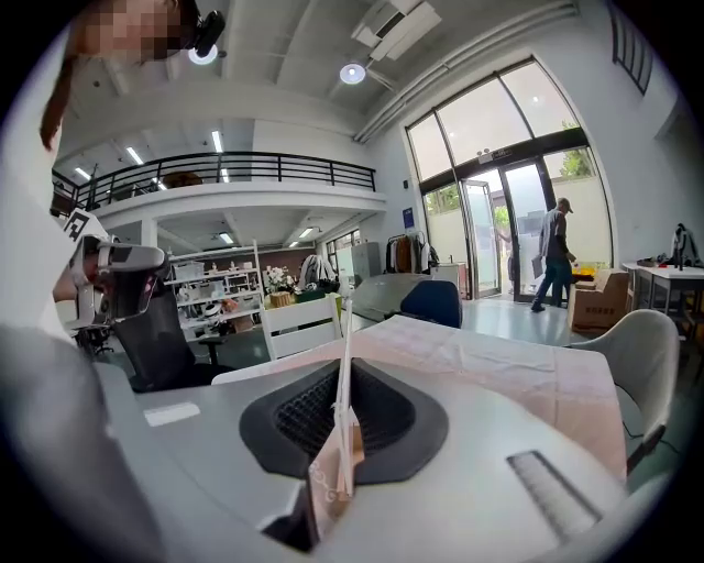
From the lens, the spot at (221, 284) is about 2.757 metres away.
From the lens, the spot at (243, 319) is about 3.216 metres away.
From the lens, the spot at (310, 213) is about 4.045 metres away.
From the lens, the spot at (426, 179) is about 3.389 metres away.
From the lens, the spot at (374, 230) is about 4.843 metres away.
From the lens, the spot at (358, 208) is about 3.901 metres away.
